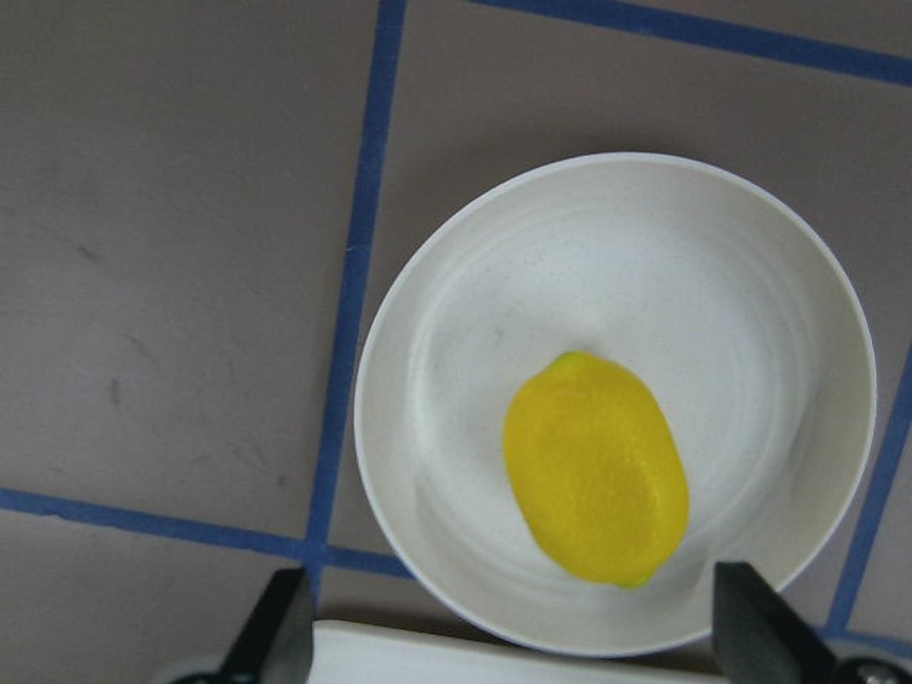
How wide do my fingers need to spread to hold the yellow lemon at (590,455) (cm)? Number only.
5.7

